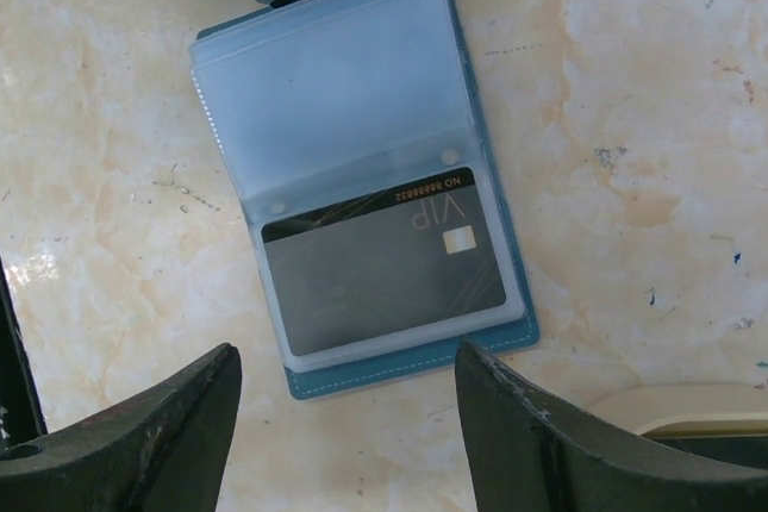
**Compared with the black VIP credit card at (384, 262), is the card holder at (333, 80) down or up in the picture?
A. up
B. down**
A. up

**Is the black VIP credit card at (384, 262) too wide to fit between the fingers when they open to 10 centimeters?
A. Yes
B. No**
B. No

